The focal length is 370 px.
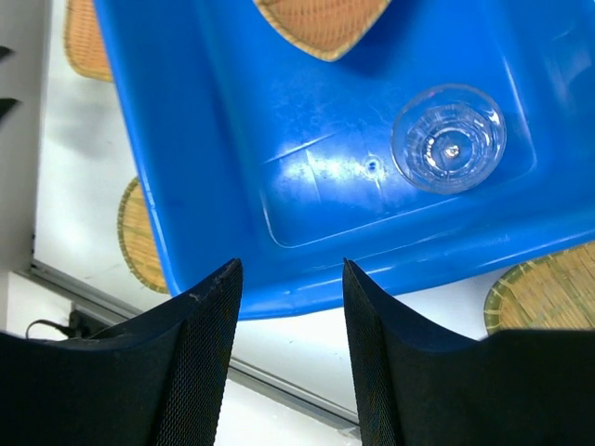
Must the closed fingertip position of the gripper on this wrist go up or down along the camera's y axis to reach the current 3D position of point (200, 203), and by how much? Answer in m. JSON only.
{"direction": "up", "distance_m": 0.036}

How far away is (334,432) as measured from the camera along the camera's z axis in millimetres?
429

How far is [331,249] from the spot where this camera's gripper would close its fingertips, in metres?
0.259

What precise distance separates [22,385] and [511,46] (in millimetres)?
400

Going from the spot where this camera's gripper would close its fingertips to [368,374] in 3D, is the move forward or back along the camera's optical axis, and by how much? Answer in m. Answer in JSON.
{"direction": "back", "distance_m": 0.063}

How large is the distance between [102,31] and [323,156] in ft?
0.832

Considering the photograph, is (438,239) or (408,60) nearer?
(438,239)

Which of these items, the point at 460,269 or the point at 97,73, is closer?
the point at 460,269

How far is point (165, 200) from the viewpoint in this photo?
343 mm

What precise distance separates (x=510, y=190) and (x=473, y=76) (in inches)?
4.52

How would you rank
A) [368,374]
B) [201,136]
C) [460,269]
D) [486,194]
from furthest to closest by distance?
[201,136] → [486,194] → [460,269] → [368,374]

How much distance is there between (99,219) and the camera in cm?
59.1

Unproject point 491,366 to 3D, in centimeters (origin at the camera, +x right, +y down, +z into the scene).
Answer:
(1.9, 1.5, 3.6)

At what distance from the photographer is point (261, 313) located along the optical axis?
29.5 centimetres

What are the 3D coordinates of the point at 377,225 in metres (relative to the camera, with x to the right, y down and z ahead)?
(0.077, 0.005, 0.390)

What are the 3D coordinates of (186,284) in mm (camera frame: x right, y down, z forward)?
(-110, 60, 336)

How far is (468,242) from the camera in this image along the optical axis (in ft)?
0.745

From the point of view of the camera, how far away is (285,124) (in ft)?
1.420

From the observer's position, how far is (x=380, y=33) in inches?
14.95

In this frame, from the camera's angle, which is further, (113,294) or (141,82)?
(113,294)

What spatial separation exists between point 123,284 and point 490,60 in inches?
22.83

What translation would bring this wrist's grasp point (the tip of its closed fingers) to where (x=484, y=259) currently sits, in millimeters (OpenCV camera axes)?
(115, 5, 73)

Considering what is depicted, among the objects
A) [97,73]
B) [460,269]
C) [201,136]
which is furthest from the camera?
[97,73]

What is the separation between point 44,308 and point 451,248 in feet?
2.407

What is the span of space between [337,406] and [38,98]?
2.430 feet

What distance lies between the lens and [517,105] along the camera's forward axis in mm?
330

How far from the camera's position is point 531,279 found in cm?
31.8
